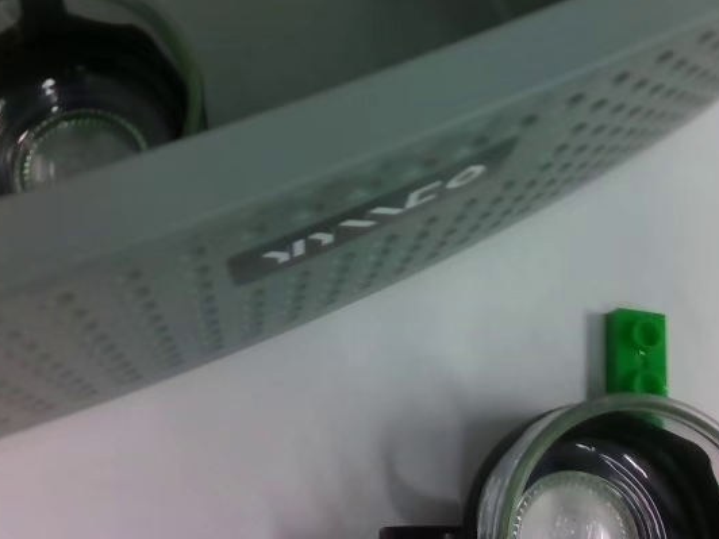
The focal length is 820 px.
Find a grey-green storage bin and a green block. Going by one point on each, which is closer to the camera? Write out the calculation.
Grey-green storage bin: pixel (429, 60), depth ≈ 10.9 cm
Green block: pixel (635, 350), depth ≈ 25.9 cm
Compare the depths: 10.9 < 25.9
Closer to the camera: grey-green storage bin
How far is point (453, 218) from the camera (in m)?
0.197
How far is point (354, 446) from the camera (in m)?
0.249
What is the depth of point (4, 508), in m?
0.232
